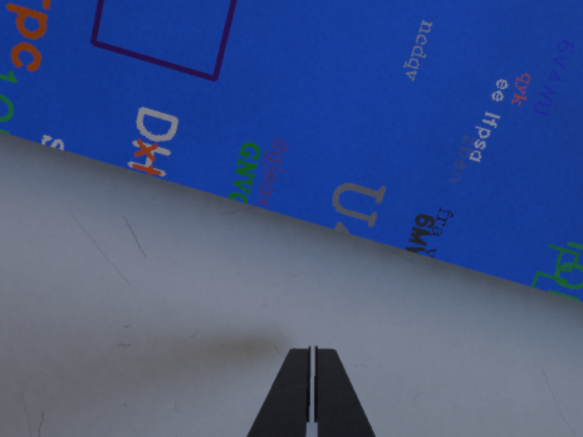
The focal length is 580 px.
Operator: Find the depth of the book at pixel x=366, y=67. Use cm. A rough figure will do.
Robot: 11
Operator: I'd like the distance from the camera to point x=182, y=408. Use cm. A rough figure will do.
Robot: 15
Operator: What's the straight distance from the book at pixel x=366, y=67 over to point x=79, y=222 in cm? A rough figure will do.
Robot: 7
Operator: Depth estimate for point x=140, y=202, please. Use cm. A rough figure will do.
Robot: 13
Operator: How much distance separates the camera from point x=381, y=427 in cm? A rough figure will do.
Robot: 14
